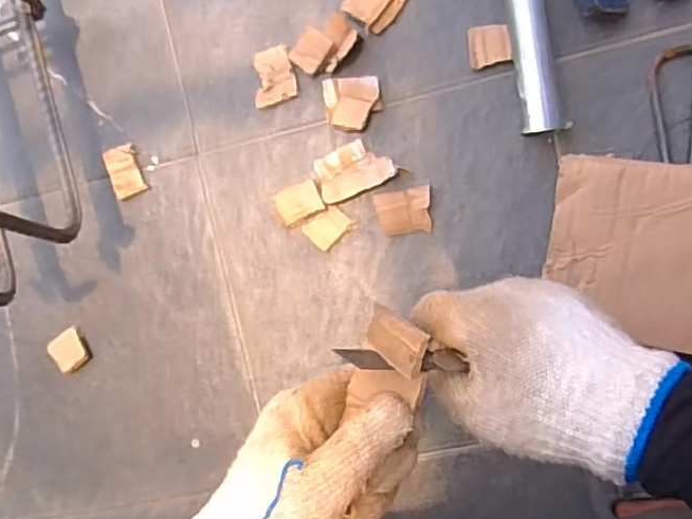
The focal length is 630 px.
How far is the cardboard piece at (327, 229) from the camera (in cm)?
53.8
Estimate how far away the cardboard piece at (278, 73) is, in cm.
53.4
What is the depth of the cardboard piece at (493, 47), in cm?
50.8
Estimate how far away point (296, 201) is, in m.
0.54
